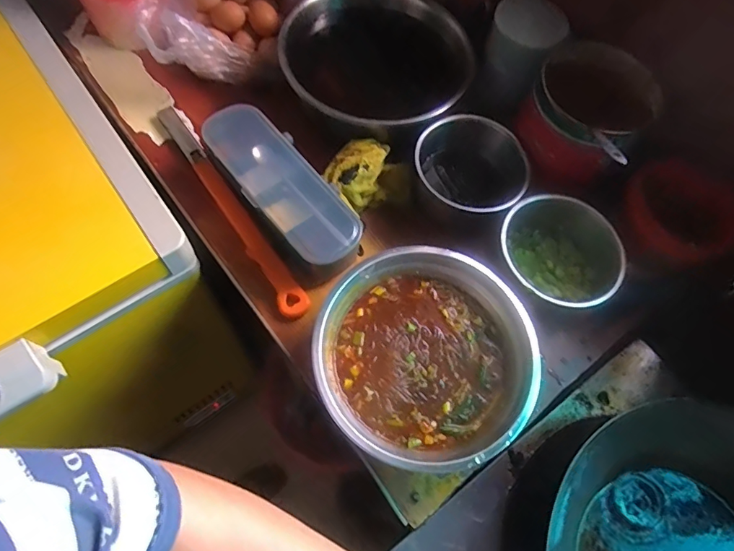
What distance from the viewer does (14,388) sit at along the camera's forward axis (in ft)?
1.666

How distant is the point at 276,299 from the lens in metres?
0.593

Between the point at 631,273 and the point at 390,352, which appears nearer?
the point at 390,352

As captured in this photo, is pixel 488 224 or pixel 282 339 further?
pixel 488 224

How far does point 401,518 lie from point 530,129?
0.522 metres

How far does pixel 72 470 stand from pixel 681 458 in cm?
68.2

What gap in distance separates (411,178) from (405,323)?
223 millimetres

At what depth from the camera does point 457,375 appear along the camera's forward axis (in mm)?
550

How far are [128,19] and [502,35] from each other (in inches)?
22.18

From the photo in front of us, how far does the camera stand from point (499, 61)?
0.668m

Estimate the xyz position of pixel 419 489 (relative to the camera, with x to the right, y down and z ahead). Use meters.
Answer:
(0.060, 0.243, 0.527)

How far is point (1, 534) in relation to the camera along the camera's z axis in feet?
0.671

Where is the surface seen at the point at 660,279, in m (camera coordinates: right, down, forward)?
(0.386, 0.006, 0.612)

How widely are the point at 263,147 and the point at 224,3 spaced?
29.4 centimetres

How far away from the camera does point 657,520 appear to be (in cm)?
58.6

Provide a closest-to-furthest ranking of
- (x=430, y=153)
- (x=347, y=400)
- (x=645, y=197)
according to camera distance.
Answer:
(x=347, y=400)
(x=645, y=197)
(x=430, y=153)

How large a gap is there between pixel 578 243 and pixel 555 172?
0.347 ft

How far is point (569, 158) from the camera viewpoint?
0.642 meters

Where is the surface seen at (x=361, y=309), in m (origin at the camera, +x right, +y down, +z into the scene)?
(-0.006, 0.042, 0.570)

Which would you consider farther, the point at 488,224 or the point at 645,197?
the point at 488,224

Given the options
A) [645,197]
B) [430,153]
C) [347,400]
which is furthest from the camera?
[430,153]

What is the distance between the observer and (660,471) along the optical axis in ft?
1.999

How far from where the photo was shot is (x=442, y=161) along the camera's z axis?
69.7 cm
